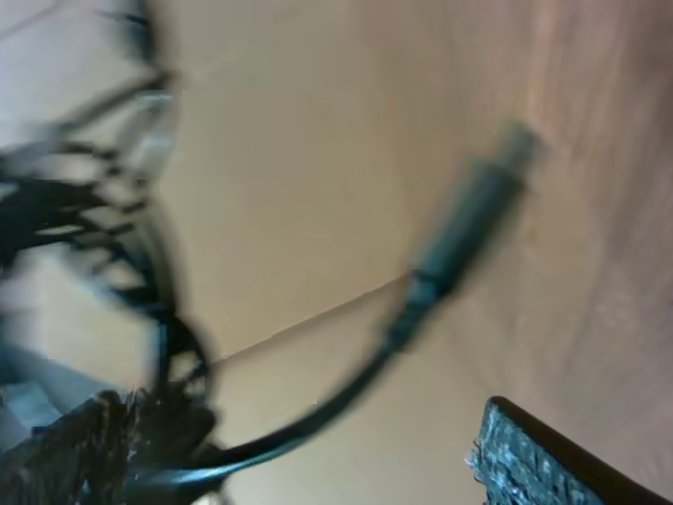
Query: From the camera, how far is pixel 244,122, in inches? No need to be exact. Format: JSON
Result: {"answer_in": 25}
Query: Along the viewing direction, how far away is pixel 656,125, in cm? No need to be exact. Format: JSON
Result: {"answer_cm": 19}
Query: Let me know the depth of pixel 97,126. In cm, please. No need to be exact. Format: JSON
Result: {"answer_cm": 56}
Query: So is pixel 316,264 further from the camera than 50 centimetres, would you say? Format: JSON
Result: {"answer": true}
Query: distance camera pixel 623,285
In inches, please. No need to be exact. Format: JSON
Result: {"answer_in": 11}
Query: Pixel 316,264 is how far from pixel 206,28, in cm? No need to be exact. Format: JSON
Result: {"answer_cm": 52}
